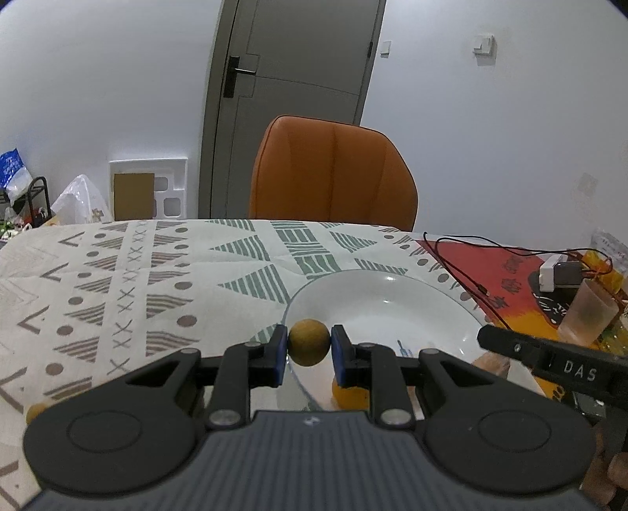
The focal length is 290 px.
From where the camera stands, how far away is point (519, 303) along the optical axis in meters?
0.405

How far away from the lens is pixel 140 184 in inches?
53.05

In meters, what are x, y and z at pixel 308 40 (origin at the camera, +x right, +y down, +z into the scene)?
(-0.013, -1.201, 1.247)

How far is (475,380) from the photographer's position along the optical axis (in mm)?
75

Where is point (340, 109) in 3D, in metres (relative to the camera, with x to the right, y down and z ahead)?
(0.168, -0.884, 1.528)

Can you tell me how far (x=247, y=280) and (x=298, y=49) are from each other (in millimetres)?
1502

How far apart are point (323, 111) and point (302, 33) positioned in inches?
19.01

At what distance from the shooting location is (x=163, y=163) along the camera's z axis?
1363 millimetres

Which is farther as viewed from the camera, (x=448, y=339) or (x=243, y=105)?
(x=243, y=105)

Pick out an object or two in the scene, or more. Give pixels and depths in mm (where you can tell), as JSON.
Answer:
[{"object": "orange chair", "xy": [333, 172], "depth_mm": 739}, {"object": "plastic cup", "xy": [587, 310]}, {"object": "white plate", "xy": [392, 299], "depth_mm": 306}, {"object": "orange fruit", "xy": [348, 394], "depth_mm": 189}, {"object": "charger", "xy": [557, 271], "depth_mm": 431}, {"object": "patterned cloth", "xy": [117, 283], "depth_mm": 264}]

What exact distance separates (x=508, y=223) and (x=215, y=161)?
1.418 metres

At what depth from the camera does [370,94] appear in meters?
1.475

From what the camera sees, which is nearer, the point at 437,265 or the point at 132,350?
the point at 132,350

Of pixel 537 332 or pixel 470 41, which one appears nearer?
pixel 537 332

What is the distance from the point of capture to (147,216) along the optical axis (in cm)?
143.5

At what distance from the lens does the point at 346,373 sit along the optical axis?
98mm

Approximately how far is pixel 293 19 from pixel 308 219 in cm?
126.6

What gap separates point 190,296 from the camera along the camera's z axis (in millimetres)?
271
